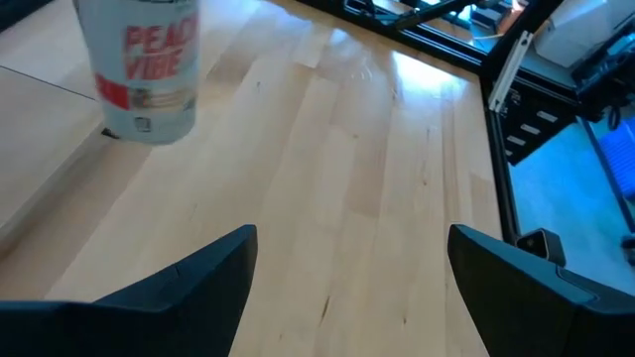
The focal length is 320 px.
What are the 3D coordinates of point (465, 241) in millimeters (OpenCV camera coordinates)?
(42, 17, 93)

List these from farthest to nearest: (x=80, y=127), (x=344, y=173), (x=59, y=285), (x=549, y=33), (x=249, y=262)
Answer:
(x=549, y=33)
(x=344, y=173)
(x=80, y=127)
(x=59, y=285)
(x=249, y=262)

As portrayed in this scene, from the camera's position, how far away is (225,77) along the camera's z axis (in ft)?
1.537

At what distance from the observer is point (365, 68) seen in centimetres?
57.9

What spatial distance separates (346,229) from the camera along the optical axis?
1.270ft

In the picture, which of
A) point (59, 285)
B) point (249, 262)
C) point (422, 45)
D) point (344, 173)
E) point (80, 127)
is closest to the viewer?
point (249, 262)

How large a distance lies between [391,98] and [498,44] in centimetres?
27.7

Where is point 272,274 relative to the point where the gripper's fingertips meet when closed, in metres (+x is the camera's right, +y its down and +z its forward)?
(-0.060, 0.077, 0.224)

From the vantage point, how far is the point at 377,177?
0.447 meters

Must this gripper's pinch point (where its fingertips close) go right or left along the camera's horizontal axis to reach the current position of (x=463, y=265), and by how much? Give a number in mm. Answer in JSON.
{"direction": "right", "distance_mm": 32}

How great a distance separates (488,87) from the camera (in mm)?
655

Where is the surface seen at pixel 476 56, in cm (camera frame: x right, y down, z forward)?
(33.8, -27.2, 68.9)

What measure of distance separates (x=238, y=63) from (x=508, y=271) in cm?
49.4

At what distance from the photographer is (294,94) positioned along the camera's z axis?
48.9cm

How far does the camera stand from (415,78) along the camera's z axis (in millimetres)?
607

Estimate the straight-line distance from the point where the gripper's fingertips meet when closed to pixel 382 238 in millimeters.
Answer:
297

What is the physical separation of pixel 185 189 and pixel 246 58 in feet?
0.833

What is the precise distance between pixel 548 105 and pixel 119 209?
0.819 metres

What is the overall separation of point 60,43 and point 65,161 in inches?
9.10

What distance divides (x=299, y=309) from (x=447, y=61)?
597 mm

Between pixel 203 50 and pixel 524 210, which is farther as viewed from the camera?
pixel 524 210

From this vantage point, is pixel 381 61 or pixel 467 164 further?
pixel 381 61

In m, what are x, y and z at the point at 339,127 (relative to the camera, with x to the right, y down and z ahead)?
(0.029, -0.081, 0.479)

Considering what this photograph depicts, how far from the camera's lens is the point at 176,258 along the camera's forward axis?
1.037ft

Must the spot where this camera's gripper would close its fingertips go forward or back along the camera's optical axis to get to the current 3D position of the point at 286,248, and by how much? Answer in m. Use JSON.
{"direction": "forward", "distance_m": 0.244}

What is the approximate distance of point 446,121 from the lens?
0.563 metres
